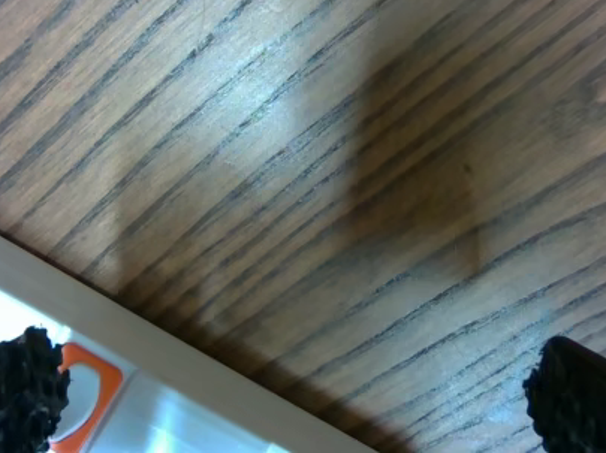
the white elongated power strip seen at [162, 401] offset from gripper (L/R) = 32 millimeters to the left
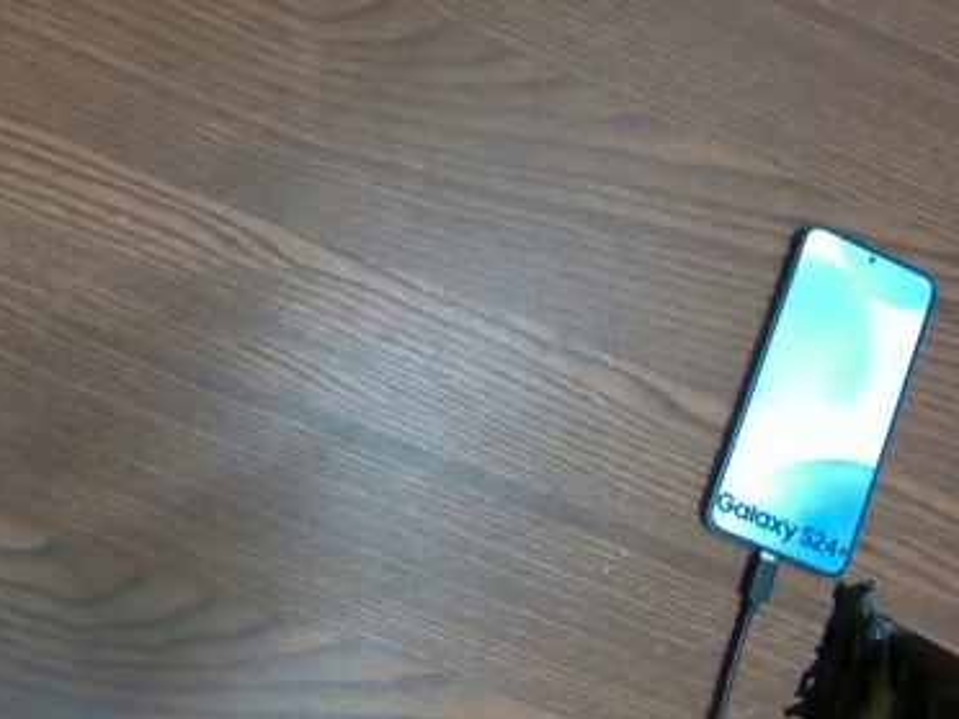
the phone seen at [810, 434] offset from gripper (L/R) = 213 millimeters to the right
